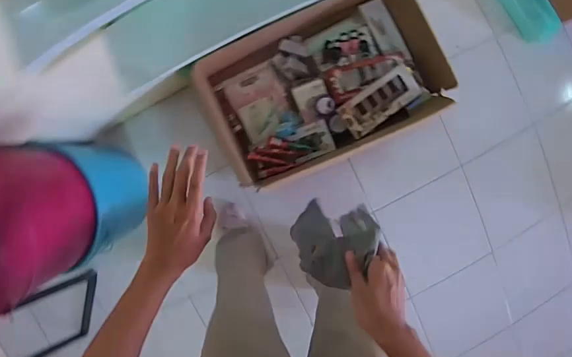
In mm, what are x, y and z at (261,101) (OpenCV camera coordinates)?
(-67, -210, 1093)

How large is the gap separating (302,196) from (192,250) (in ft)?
2.514

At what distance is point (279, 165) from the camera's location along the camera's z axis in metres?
1.033

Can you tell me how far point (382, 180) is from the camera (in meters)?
1.173

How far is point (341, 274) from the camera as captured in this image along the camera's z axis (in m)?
0.481

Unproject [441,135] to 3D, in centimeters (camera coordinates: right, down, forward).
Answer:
(46.2, -12.4, 113.9)

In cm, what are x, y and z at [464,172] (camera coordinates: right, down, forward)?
(53.6, -1.6, 113.7)

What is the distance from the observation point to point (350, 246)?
47.2 centimetres

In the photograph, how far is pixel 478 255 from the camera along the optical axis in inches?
45.52

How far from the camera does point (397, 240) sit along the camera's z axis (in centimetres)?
118.6

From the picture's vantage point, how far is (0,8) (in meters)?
0.253

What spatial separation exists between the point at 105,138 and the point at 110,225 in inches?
13.06

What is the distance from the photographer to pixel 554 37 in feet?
3.463

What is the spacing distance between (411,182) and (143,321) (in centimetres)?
94.2

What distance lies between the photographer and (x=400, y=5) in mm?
955
